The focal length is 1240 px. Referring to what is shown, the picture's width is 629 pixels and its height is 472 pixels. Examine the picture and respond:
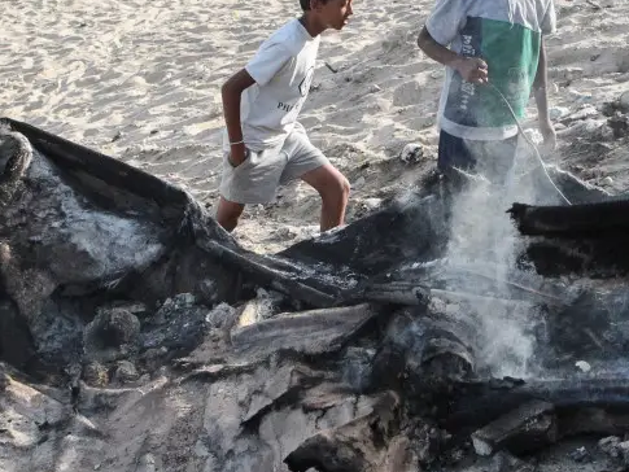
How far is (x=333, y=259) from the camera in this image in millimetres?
3807

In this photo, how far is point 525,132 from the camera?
4471 mm

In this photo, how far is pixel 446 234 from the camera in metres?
3.63

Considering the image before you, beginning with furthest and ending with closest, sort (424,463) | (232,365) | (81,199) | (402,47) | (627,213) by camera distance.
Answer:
(402,47), (81,199), (232,365), (424,463), (627,213)

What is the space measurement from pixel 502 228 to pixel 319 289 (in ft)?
1.82

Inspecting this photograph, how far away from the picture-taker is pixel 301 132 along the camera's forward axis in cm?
532

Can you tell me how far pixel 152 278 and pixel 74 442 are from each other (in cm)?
66

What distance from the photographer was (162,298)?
12.6ft

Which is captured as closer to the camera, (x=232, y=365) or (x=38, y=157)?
(x=232, y=365)

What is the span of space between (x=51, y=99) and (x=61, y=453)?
635cm

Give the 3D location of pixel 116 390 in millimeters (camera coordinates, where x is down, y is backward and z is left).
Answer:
(415, -3488, 529)

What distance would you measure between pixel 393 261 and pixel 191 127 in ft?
16.2

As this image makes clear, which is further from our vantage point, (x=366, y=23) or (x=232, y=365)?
(x=366, y=23)

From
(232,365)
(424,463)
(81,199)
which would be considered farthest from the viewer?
(81,199)

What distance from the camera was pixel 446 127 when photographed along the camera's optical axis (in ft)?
15.6

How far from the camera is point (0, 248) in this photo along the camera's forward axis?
12.7 ft

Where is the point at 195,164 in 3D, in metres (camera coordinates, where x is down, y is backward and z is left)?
(-0.45, -7.81, 0.73)

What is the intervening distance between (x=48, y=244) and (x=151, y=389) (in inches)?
27.8

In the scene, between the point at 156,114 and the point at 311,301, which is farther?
the point at 156,114

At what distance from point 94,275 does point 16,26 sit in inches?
300

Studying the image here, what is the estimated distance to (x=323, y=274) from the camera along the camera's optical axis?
3.62m

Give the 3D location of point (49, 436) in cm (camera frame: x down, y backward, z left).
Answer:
(52, -343, 69)

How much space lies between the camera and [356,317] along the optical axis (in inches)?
129
